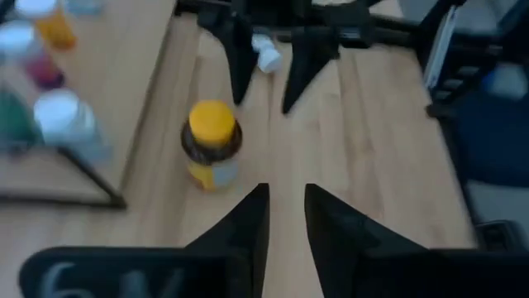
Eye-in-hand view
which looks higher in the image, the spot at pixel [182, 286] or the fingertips The fingertips.
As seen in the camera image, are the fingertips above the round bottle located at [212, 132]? No.
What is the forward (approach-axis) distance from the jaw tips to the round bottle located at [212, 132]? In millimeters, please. Approx. 167 mm.
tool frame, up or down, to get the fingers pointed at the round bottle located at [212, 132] Down.
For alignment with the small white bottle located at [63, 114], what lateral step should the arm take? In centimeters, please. 21.3 cm to the left.
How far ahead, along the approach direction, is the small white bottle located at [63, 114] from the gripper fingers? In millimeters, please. Approx. 164 mm.
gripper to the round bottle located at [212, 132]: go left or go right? Left.
